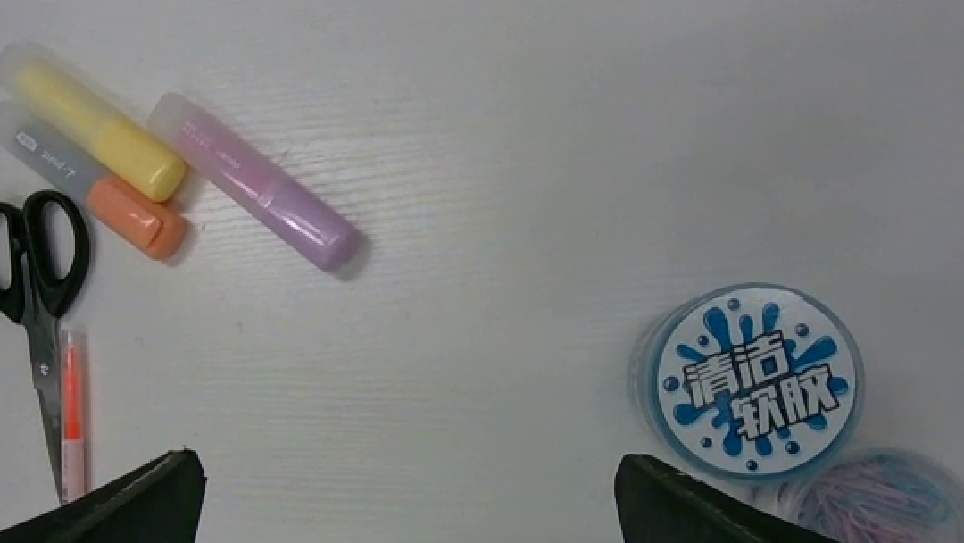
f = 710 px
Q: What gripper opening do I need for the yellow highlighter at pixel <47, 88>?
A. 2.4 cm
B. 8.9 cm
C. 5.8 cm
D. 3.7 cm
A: A.
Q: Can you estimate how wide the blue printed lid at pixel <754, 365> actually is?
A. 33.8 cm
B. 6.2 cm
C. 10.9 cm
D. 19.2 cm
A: B.
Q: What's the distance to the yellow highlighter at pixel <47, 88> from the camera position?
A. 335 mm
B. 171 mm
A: A.
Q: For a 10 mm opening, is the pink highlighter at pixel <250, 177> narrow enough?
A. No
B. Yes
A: A.
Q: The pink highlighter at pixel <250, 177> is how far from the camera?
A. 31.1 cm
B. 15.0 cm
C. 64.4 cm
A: A.
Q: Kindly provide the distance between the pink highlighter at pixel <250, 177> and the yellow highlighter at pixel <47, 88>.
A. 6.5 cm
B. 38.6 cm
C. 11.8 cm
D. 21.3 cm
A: C.
